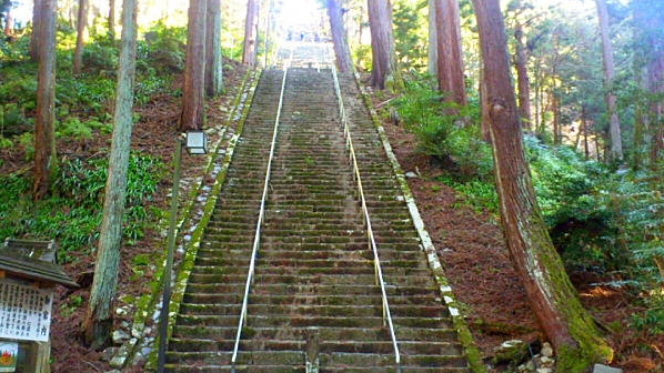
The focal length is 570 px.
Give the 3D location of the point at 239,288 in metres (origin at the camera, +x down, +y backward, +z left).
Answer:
(1.72, -9.61, 1.57)

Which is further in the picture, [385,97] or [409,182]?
[385,97]

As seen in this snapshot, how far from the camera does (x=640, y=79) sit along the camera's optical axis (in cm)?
991

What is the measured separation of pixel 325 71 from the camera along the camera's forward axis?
27.5 meters

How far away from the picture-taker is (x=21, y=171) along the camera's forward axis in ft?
41.4

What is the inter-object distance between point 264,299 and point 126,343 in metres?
2.25

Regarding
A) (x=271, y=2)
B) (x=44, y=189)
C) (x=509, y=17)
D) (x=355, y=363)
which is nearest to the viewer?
(x=355, y=363)

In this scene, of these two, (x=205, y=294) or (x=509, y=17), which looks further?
(x=509, y=17)

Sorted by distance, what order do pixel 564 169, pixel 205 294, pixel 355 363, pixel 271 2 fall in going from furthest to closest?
pixel 271 2, pixel 564 169, pixel 205 294, pixel 355 363

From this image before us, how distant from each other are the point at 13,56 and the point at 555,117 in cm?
2387

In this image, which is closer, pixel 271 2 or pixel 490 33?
pixel 490 33

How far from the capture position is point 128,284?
31.1ft

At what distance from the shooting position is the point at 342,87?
78.3 feet

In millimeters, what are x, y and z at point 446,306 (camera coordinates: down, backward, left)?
(1931, -9068, -1842)

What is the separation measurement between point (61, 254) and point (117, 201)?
8.69 feet

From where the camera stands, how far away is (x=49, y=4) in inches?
500

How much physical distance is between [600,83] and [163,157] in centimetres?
1973

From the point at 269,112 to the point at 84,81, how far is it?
598 cm

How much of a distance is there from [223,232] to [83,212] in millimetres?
2871

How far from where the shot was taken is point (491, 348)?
26.8 ft

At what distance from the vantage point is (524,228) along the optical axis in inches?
311

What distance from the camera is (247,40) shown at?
28515 mm

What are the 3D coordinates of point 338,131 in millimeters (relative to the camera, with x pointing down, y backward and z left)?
(-1742, -17994, -195)
